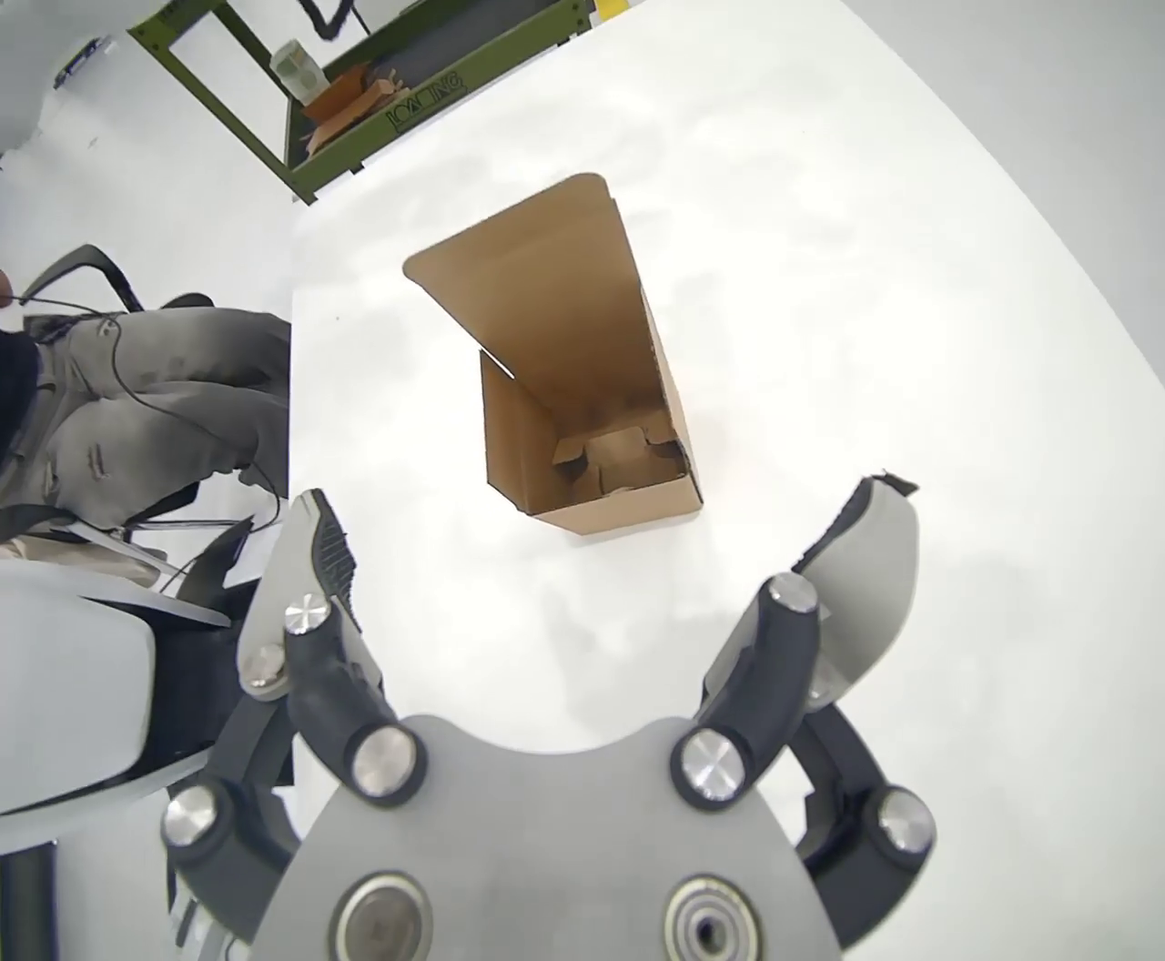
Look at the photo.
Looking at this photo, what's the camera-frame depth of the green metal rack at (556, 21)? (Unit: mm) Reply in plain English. The distance between the lens and the green metal rack at (556, 21) is 696 mm.
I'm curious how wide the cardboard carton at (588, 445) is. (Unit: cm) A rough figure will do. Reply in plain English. The span of the cardboard carton at (588, 445) from edge to edge is 10 cm.
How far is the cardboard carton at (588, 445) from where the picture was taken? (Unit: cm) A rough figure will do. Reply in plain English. The cardboard carton at (588, 445) lies at roughly 29 cm from the camera.
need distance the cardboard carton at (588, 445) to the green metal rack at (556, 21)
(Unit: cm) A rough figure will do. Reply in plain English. distance from the cardboard carton at (588, 445) to the green metal rack at (556, 21) is roughly 83 cm
